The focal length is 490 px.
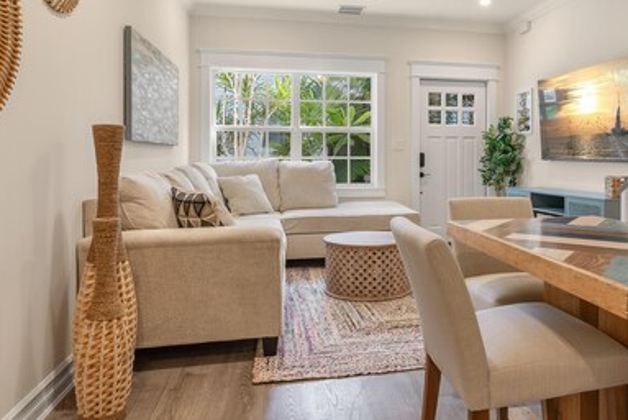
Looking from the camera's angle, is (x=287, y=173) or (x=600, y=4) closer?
(x=600, y=4)

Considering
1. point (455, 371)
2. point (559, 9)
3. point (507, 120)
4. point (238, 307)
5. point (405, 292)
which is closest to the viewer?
point (455, 371)

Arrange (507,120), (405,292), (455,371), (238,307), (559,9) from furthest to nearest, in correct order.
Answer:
(507,120), (559,9), (405,292), (238,307), (455,371)

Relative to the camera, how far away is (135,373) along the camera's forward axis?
257cm

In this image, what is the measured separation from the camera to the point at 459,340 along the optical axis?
127cm

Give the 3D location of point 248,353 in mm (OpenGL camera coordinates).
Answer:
(-324, -743, -2747)

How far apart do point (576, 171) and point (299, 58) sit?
10.3 feet

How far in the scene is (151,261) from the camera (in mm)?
2447

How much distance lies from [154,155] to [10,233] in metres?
2.17

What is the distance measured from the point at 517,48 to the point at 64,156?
4.82 m

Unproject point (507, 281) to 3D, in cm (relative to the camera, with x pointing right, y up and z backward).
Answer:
(83, -30, -203)

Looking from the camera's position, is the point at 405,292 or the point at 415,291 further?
the point at 405,292

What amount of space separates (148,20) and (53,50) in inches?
63.9

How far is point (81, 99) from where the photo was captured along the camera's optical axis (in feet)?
8.32

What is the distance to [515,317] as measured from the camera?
154cm

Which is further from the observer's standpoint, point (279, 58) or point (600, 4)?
point (279, 58)

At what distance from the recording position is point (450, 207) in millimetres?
2311

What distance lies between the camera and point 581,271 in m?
1.10

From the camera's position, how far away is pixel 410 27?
18.0ft

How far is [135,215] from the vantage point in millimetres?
2667

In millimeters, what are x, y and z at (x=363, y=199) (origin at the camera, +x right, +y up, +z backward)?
(589, 131, -5674)

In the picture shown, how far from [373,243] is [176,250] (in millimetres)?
1488

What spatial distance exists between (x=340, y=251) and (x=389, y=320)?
69 centimetres
